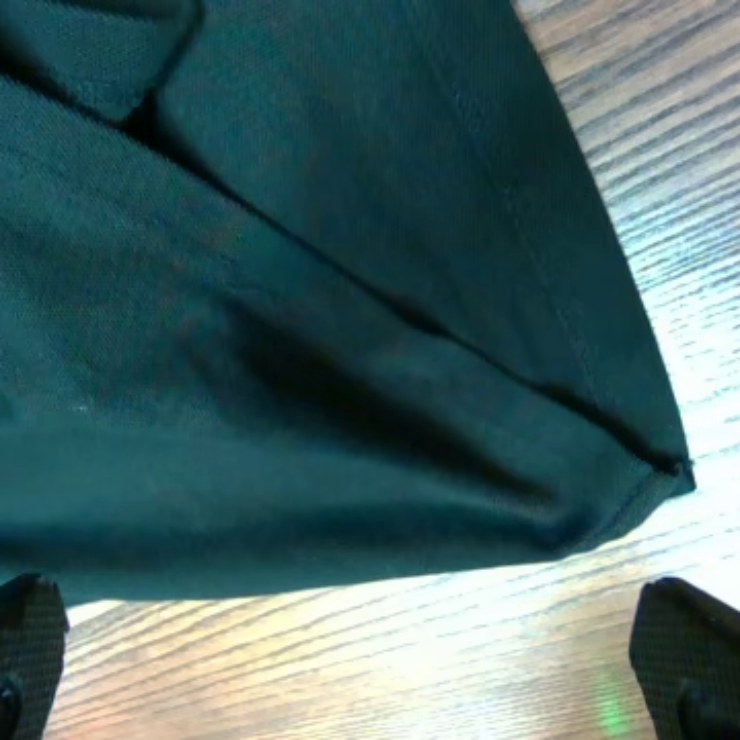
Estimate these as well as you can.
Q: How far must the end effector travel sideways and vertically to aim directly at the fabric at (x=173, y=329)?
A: Move the gripper 0.049 metres left and 0.003 metres up.
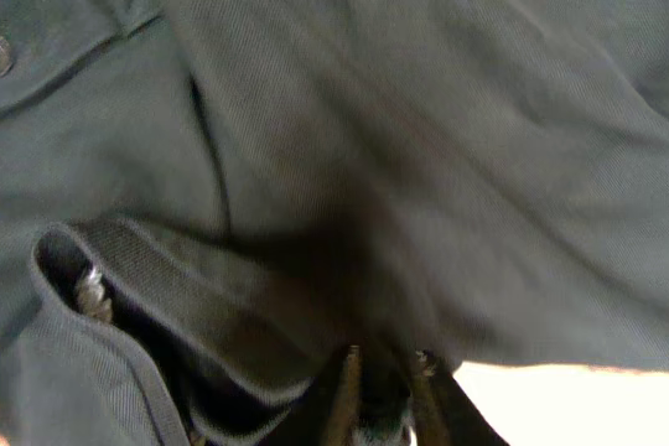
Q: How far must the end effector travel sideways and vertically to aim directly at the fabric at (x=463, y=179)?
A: Move the gripper 0.028 metres right and 0.021 metres up.
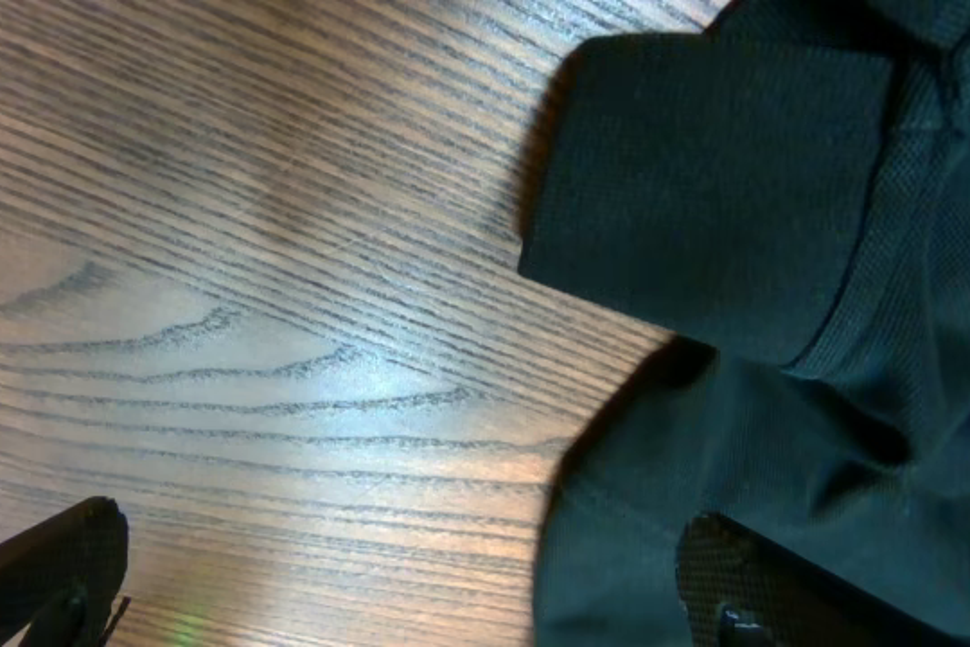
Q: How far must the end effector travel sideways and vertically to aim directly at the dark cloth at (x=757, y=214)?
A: Move the gripper 0.070 metres right and 0.041 metres up.
